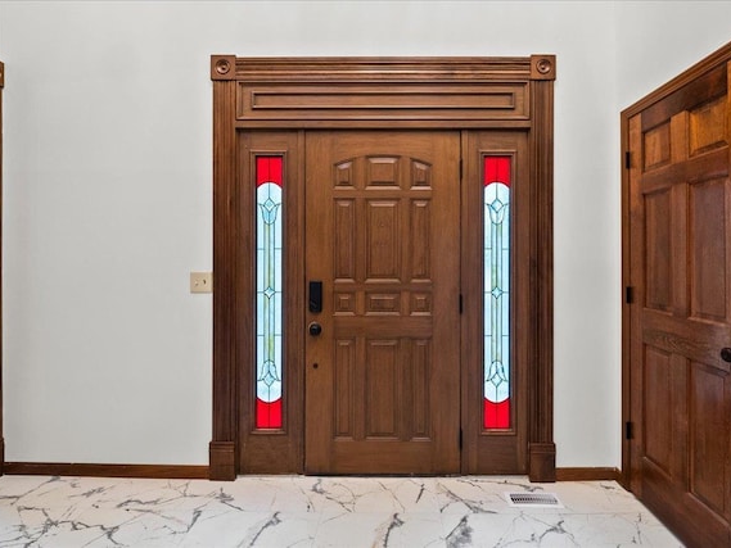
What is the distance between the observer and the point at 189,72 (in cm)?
282

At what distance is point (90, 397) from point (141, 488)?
583 mm

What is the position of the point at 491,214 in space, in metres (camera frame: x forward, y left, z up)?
(2.80, -0.70, 0.33)

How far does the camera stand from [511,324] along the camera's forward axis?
2.79 metres

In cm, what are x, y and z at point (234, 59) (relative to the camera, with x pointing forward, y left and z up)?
(279, 71, 116)

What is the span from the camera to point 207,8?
282 cm

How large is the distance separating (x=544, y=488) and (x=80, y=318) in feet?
8.75

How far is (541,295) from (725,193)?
3.43ft

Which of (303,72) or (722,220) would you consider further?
(303,72)

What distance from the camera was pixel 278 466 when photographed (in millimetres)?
2828

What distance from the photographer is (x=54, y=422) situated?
2.88 m

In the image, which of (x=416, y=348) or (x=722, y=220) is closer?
(x=722, y=220)

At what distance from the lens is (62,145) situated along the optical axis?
286 cm

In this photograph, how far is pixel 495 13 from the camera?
2765 mm

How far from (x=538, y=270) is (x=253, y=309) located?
1570 mm

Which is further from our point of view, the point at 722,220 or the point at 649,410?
the point at 649,410

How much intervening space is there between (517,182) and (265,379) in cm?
176

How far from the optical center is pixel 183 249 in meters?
2.83

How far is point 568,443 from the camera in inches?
108

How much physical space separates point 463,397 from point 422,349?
343 mm

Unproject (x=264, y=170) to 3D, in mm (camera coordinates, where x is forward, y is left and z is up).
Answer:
(2844, 561, 576)
